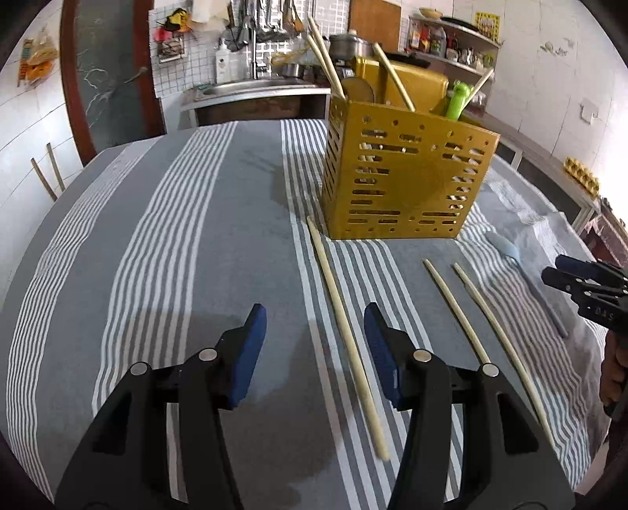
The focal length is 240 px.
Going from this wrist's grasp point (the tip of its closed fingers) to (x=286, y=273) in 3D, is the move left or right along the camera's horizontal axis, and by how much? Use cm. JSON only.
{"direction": "left", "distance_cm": 2.2}

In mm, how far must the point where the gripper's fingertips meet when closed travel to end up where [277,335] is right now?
44

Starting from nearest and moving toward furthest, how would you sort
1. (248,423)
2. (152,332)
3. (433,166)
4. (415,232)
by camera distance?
(248,423) < (152,332) < (433,166) < (415,232)

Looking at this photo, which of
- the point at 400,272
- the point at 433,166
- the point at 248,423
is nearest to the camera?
the point at 248,423

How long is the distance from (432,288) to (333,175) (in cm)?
13.0

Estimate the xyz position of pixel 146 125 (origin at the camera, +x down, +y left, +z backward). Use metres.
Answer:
(-0.750, 1.004, -1.047)

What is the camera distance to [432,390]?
5.6 cm

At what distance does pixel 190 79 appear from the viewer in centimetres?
98.5

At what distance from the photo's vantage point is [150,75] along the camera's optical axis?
0.85 m

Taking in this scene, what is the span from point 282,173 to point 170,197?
0.481 feet

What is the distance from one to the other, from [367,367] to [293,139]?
36.3 cm

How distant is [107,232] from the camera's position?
0.681 ft

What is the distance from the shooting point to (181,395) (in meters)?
0.05

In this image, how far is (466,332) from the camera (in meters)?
0.16

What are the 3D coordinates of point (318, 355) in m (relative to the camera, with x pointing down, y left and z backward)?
(0.069, -0.003, -0.150)

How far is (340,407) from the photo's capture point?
125 mm

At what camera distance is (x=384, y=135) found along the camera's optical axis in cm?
15.8

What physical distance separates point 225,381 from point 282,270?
133 millimetres

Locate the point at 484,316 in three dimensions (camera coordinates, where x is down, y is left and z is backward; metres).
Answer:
(0.059, -0.153, -0.172)

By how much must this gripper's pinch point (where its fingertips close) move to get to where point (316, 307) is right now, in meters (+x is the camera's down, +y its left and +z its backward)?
(0.007, -0.002, -0.045)

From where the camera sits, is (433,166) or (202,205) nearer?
(433,166)

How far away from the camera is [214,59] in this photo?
0.96 meters

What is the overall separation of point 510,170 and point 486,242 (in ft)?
1.22

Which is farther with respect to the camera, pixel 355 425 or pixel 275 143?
pixel 275 143

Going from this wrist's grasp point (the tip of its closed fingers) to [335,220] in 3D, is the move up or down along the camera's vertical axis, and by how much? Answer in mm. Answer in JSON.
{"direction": "up", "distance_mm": 61}

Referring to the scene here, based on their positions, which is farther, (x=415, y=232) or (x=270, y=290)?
(x=415, y=232)

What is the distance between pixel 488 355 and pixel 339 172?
0.636 feet
